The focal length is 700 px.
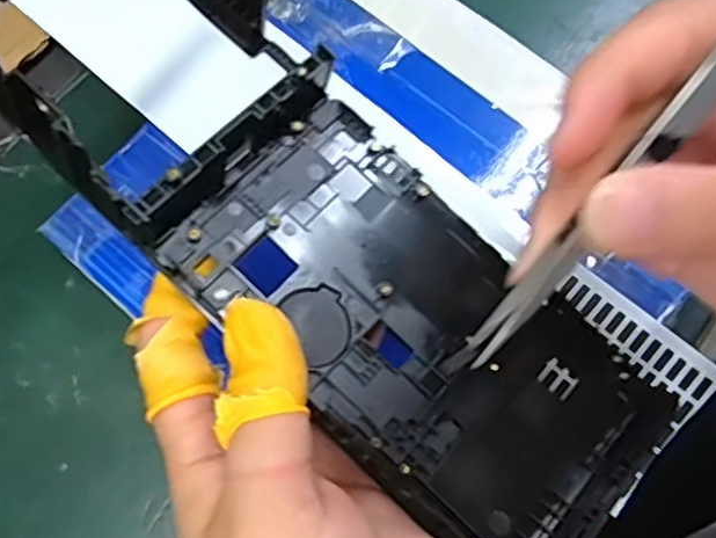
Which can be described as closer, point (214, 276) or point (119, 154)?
point (214, 276)

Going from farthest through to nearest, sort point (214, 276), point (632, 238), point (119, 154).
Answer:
point (119, 154), point (214, 276), point (632, 238)

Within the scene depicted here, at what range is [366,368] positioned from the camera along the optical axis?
0.639 feet

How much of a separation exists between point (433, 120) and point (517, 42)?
5.3 cm

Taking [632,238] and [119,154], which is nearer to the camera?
[632,238]

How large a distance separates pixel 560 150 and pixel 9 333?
0.696ft

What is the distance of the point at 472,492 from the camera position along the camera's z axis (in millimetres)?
188

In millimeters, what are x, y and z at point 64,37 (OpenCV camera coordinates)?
(-123, -97, 288)

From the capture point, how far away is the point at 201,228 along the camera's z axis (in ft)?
0.643

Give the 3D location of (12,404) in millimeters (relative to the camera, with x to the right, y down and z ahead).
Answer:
(-128, 50, 255)

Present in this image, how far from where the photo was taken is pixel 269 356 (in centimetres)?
16.2

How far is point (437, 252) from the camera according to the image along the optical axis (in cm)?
21.1

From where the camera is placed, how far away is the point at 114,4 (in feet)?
0.939

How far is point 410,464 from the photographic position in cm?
18.5

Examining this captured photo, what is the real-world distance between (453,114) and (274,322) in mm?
157

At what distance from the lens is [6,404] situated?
25.5 cm

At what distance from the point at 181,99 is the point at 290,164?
0.093 m

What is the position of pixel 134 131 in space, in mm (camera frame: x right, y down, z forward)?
(-91, -56, 280)

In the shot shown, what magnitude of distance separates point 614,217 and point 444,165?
0.134 meters

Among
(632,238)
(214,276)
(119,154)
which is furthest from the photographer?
(119,154)

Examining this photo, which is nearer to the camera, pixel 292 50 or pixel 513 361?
pixel 513 361

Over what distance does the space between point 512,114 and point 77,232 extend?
18.0 centimetres

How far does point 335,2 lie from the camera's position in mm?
303
